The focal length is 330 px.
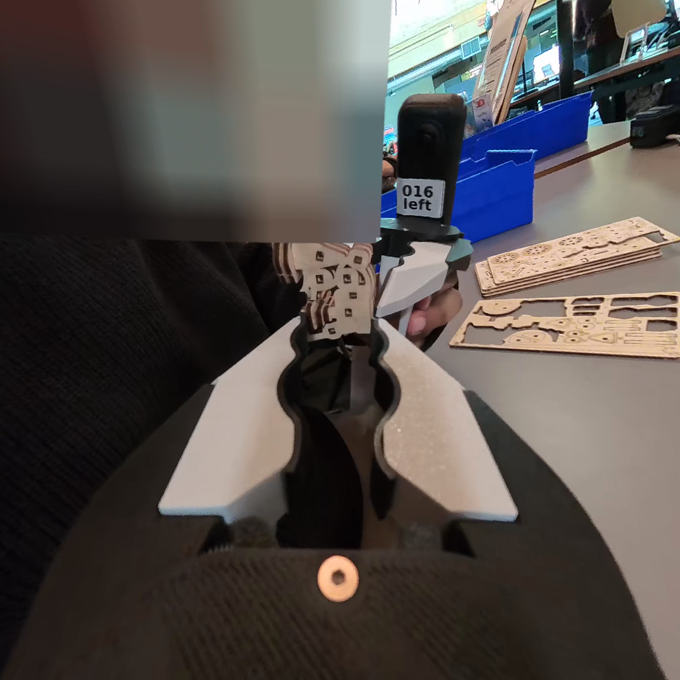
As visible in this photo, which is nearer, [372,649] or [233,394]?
[372,649]

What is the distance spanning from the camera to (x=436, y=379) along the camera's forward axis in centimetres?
9.7

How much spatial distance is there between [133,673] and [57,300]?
205 millimetres

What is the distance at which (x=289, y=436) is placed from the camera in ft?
0.25

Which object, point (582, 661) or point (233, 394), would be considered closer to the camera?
point (582, 661)

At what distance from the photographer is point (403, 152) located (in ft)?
0.81

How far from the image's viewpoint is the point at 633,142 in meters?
0.67

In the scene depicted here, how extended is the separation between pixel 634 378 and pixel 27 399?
359 millimetres

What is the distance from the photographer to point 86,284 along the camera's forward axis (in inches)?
7.88

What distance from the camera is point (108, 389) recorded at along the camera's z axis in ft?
0.64

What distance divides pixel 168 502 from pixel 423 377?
0.07 m

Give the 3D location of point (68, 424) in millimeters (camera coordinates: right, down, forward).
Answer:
(-140, 44, 170)

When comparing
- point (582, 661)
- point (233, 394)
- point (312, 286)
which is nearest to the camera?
point (582, 661)

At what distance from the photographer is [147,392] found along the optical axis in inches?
8.36

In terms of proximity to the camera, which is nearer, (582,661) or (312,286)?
(582,661)

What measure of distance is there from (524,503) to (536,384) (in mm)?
223

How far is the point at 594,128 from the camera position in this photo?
3.158 ft

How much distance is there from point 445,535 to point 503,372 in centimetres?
24.6

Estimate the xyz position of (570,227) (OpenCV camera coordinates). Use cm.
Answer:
(32.2, -15.5, 47.1)

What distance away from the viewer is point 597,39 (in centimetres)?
259.3

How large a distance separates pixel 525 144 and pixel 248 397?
1.05m

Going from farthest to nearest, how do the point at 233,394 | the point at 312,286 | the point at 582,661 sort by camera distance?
the point at 312,286, the point at 233,394, the point at 582,661

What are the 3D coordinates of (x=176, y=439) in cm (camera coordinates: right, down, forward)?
(-3.8, 2.3, 7.7)
